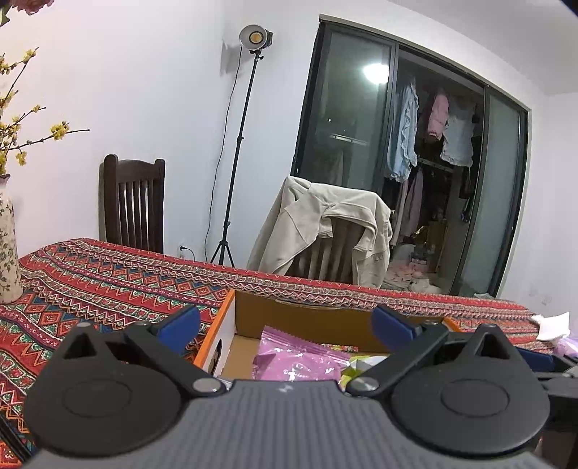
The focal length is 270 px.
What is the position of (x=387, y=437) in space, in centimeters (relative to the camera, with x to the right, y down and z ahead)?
(2.0, 3.9, 4.0)

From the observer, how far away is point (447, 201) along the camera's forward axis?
3554mm

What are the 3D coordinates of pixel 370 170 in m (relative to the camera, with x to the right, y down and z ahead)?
(0.646, -0.543, 1.980)

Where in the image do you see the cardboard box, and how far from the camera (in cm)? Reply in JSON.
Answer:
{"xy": [325, 318], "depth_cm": 35.9}

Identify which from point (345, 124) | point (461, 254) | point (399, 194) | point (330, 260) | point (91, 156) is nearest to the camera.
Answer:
point (91, 156)

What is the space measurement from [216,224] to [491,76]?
2.861 meters

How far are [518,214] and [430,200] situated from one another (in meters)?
1.524

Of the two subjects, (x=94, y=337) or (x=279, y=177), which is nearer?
(x=94, y=337)

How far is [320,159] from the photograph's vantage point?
1.971 metres

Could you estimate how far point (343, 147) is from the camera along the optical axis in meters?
1.961

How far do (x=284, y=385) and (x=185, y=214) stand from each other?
1478mm

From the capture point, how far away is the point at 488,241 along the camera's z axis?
211.8 cm

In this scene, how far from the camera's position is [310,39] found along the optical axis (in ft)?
5.278

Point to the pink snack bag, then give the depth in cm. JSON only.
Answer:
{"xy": [300, 357], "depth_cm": 19.0}

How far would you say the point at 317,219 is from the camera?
1.145 metres

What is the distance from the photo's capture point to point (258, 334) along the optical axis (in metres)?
0.364

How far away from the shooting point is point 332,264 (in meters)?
1.207

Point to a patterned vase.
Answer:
[9, 253]

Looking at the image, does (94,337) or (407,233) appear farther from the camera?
(407,233)

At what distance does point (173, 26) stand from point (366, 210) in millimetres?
1157
